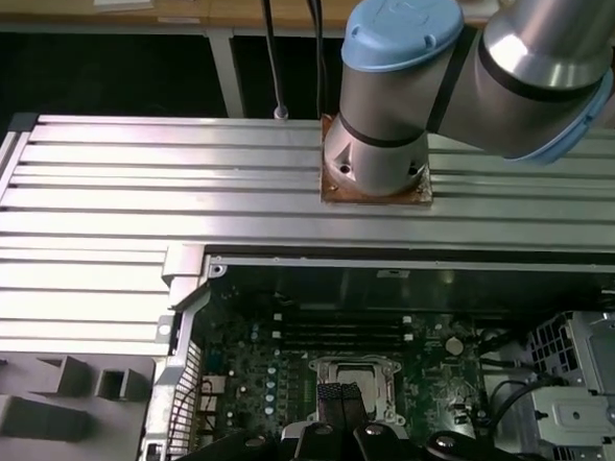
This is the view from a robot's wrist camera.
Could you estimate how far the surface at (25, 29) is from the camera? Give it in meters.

It's about 1.047 meters away.

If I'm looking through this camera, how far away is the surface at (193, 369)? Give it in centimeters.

The depth is 40.0 centimeters.

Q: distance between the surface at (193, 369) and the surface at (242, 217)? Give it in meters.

I'd say 0.234 meters.

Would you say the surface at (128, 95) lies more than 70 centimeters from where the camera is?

yep

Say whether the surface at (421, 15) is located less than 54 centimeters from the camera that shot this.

yep

